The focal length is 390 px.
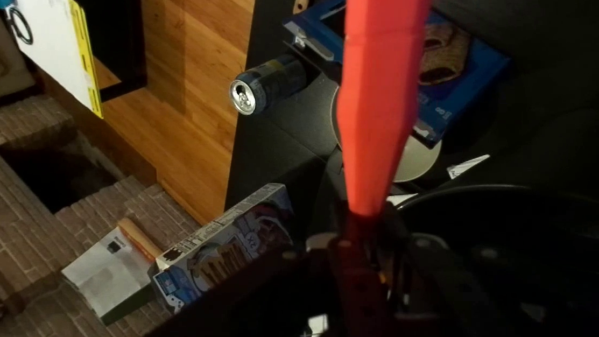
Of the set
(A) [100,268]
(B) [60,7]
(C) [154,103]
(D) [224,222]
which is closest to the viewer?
(D) [224,222]

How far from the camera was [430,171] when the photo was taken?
0.59 meters

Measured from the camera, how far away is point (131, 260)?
3.35 m

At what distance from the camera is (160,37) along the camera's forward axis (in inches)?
94.94

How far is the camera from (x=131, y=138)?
11.664 feet

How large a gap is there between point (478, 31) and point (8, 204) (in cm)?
434.5

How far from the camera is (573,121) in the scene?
1.264ft

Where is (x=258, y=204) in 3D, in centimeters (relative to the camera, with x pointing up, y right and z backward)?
(-7.5, -8.5, -81.3)

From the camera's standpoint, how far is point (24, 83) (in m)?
4.47

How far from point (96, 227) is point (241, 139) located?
3.30 metres

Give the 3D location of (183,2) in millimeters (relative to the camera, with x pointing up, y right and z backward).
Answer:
(874, -613, -2094)

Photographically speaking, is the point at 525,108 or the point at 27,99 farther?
the point at 27,99

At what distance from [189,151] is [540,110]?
8.805 ft

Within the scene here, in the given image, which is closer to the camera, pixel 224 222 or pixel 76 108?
pixel 224 222

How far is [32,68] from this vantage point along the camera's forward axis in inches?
177.10

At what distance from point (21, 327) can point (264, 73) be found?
3.66 metres

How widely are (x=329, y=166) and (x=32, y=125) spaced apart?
468.3 centimetres

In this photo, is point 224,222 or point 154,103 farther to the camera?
point 154,103

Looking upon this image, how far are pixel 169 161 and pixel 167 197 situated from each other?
0.63 m

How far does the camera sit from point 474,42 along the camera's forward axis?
0.46 metres

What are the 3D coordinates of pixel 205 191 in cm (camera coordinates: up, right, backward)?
(-18.5, -73.7, -308.8)

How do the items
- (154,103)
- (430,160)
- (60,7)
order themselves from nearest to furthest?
(430,160), (60,7), (154,103)

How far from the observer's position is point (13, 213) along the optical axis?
11.780ft
